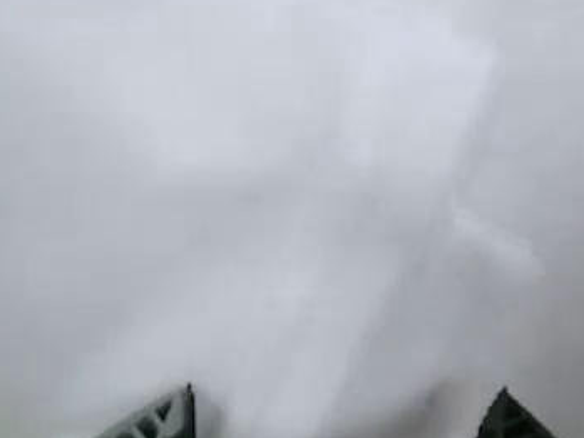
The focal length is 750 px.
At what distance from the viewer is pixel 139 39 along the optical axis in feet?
0.333

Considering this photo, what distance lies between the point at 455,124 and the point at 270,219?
1.19 inches

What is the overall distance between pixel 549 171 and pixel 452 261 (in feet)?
0.064

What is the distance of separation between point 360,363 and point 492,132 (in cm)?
4.4

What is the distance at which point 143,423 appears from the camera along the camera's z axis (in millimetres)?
113

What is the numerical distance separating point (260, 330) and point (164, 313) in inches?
0.63

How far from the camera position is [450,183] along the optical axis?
11.6 cm

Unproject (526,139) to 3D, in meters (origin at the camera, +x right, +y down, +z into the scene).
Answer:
(0.034, -0.011, 0.115)

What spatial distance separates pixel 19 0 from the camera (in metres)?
0.098

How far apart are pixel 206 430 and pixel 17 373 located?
0.114 ft

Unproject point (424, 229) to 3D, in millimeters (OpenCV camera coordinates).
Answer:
(20, 2, 119)

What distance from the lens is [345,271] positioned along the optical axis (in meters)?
0.121

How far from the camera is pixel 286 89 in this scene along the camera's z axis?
0.107 meters

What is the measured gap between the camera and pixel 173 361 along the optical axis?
0.126 m

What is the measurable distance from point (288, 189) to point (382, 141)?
0.015 meters

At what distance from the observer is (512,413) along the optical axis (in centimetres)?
11.5

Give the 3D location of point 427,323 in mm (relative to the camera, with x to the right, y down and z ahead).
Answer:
(23, 18, 127)

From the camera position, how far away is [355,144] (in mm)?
112
